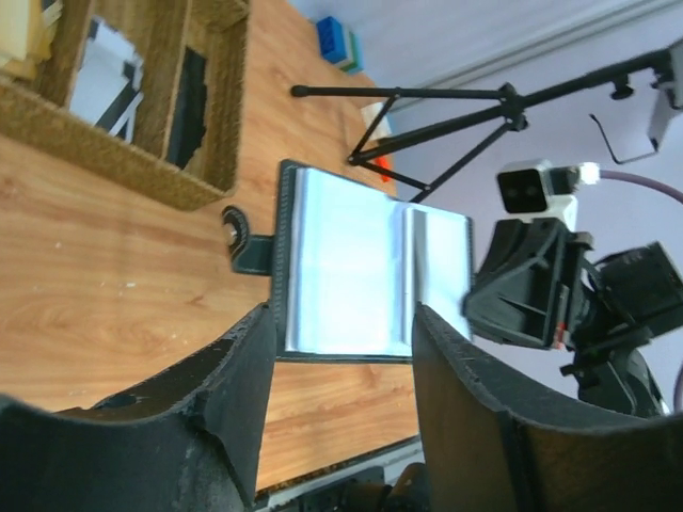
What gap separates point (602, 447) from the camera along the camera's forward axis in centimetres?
4.3

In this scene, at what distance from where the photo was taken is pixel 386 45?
0.887m

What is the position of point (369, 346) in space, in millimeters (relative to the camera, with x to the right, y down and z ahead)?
(15, 49, 250)

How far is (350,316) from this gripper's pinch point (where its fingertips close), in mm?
97

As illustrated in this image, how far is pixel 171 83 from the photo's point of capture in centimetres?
44.5

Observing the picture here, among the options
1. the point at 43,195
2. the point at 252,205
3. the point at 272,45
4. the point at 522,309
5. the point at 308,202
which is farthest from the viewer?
the point at 272,45

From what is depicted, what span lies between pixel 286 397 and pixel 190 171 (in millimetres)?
291

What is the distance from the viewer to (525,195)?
38.5cm

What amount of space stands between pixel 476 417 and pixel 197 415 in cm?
4.4

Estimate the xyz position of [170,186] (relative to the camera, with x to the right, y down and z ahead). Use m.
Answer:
(-0.161, -0.066, 0.436)

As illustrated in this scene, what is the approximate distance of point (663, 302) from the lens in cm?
36.8

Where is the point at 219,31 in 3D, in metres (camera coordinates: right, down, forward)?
(-0.151, -0.278, 0.572)

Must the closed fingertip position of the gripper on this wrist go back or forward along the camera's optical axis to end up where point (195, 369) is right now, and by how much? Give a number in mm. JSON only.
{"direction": "back", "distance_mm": 58}

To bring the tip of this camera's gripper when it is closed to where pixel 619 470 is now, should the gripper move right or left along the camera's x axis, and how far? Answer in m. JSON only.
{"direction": "right", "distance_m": 0.025}

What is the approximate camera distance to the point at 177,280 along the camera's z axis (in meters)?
0.468

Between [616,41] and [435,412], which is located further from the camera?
[616,41]

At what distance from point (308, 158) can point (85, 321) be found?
0.419 metres

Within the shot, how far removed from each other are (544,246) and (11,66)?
1.414 feet

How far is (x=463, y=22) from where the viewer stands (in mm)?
839

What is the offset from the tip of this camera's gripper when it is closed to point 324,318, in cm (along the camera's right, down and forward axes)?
(-0.9, 1.3, 8.6)

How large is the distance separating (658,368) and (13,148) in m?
0.855

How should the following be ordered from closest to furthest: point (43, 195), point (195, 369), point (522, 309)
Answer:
point (195, 369)
point (522, 309)
point (43, 195)

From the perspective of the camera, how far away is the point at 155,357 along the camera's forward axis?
43.2 centimetres

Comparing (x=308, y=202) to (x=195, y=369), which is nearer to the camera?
(x=195, y=369)

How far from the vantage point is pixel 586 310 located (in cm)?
38.5

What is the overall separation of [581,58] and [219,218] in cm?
74.1

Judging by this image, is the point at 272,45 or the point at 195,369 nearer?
the point at 195,369
